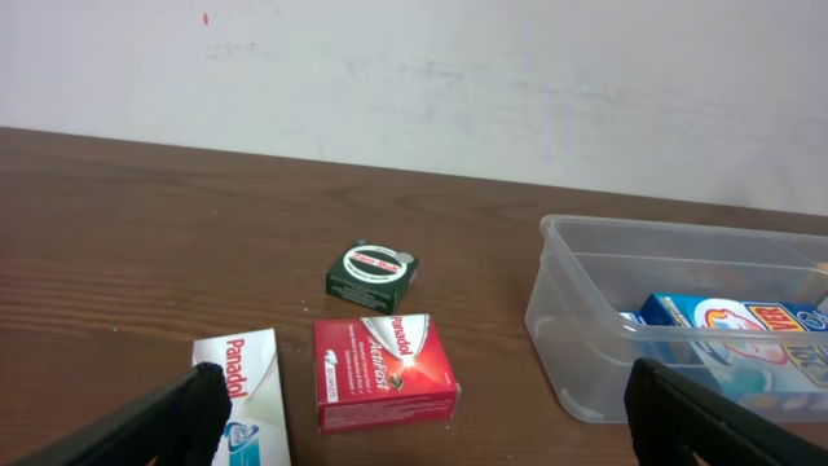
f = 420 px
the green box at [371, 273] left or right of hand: left
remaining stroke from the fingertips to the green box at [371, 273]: 23.8 cm
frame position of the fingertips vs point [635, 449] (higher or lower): higher
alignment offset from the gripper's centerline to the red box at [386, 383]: left by 1.9 cm, down by 12.6 cm
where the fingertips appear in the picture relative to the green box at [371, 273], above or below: below
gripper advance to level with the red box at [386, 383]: 12.3 cm
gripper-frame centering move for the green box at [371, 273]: left by 3.9 cm, down by 11.6 cm
